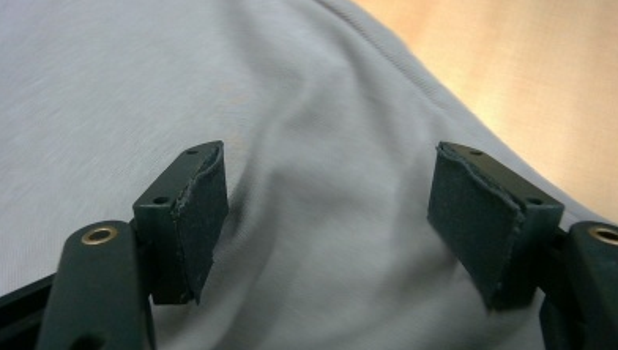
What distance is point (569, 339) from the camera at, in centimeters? 6.6 centimeters
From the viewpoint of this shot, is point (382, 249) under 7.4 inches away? yes
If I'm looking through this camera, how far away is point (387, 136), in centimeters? 14.1 centimeters
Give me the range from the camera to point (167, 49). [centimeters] 16.5 centimeters
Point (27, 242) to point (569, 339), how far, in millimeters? 176 millimeters
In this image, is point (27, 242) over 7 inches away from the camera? no
